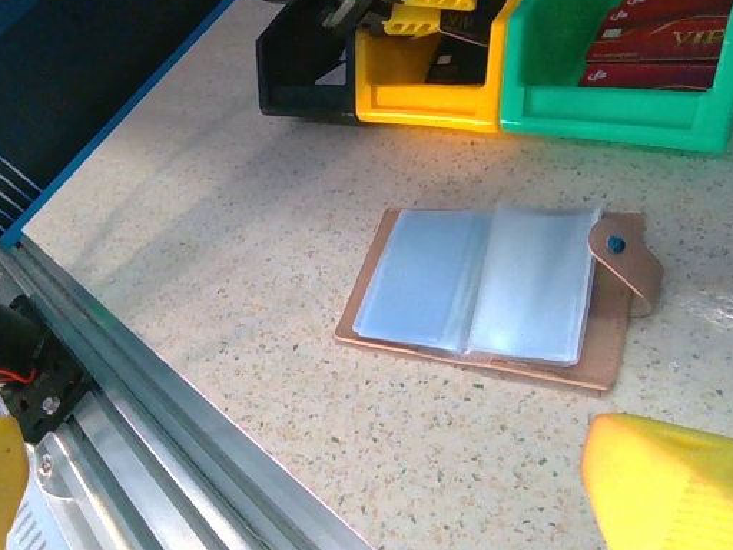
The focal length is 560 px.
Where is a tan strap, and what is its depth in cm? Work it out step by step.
Location: (614, 244)
Edges: (601, 220), (655, 302)
Size in the image = √((655 - 601)² + (302 - 220)²) = 98 px
Real size ≈ 4.6 cm
Distance = focal length × real size / size in the image = 560 × 4.6 / 98 = 26.3 cm
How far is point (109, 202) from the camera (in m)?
0.643
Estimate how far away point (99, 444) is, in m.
0.414
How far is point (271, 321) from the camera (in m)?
0.399
